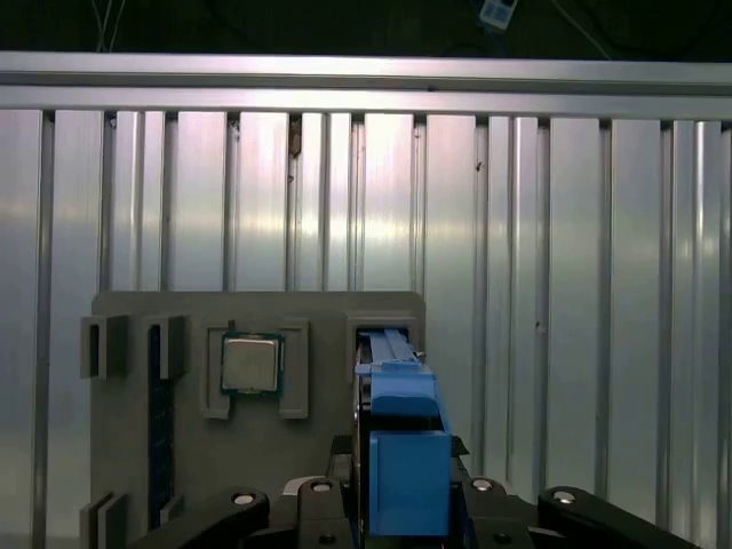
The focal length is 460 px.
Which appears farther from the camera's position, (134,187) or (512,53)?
(512,53)

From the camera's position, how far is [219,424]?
0.911ft

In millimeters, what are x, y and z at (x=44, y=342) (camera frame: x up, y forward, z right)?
(-39, 288, -206)

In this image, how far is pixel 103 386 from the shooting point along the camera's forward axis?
0.28 meters

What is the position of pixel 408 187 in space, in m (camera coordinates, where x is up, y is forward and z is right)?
(0.060, 0.289, 0.029)

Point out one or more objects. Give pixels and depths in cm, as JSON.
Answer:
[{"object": "small square silver chip", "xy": [251, 363], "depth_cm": 26.6}, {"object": "disk", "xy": [405, 459], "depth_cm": 11.6}]

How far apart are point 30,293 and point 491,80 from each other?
0.33 meters

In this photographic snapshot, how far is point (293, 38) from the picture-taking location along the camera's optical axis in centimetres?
112.9

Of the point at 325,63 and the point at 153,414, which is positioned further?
the point at 325,63

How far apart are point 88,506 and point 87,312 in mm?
115

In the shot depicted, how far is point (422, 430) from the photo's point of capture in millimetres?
122

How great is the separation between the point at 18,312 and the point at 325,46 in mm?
1046

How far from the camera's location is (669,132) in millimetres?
294

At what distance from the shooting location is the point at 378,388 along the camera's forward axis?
127mm

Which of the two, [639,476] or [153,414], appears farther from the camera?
[639,476]

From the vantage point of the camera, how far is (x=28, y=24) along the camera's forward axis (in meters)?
1.14

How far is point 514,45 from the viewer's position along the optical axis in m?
1.13

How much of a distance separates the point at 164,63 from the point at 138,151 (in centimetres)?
5.9
